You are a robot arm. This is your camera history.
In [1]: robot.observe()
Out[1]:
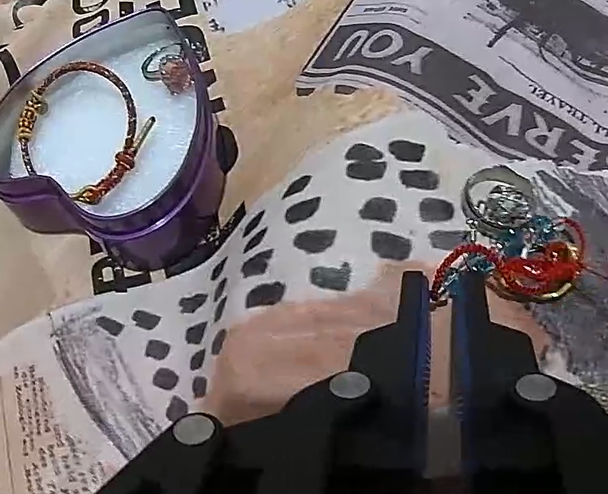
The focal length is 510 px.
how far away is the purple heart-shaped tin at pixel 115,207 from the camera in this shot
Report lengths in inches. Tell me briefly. 6.2 inches from the camera.
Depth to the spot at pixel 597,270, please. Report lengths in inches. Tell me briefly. 4.6 inches from the camera.
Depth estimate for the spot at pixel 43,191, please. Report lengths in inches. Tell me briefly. 6.4 inches or so.
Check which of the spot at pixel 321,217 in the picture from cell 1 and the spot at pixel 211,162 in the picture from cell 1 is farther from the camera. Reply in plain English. Probably the spot at pixel 211,162 in the picture from cell 1.
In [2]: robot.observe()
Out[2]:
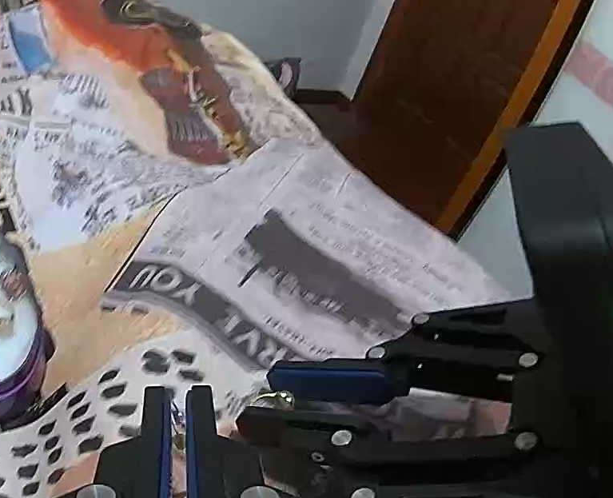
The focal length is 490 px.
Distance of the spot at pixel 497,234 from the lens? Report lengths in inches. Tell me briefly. About 50.8 inches from the camera.
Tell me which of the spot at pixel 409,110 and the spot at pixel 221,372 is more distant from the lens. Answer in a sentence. The spot at pixel 409,110 is farther.
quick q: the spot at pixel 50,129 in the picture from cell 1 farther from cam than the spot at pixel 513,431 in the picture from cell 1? Yes
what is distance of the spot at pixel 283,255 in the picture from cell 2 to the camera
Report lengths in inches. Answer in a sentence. The depth is 12.4 inches.
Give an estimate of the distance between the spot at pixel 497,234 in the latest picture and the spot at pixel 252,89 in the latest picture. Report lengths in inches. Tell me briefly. Roughly 36.2 inches.
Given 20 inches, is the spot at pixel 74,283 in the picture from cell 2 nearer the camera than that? Yes
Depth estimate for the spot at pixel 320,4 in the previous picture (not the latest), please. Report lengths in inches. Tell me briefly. Roughly 8.4 inches.
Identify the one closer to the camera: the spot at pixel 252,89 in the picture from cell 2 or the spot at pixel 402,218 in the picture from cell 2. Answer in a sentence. The spot at pixel 402,218 in the picture from cell 2 sits closer.
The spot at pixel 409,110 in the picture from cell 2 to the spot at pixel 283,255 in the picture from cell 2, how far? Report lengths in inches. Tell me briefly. Straight line: 74.8 inches.
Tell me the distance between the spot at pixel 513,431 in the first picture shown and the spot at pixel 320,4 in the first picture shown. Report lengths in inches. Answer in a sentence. They're about 7.9 inches apart.
